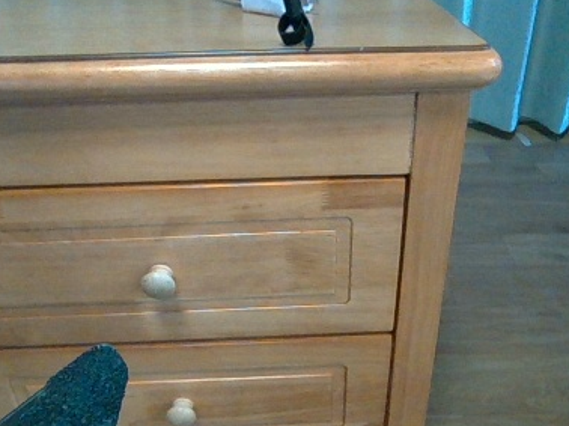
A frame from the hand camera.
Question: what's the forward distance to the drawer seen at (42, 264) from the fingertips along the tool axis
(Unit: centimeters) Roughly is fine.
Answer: 30

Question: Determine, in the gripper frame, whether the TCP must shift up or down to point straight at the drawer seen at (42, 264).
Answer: down

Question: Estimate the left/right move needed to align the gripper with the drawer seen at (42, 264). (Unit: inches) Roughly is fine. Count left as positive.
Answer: +8

